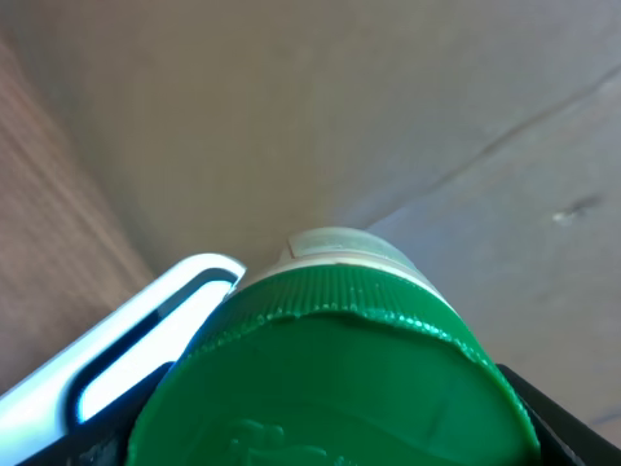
### What is the distance between the camera and pixel (361, 409) (cm)? Leave out the unit.
6.4

### Report the depth value at pixel (418, 259). Measure in cm. Leave out the unit.
21.3

### From where this photo was taken, how far away is pixel (153, 135) (cm)? Leave out the unit.
26.7

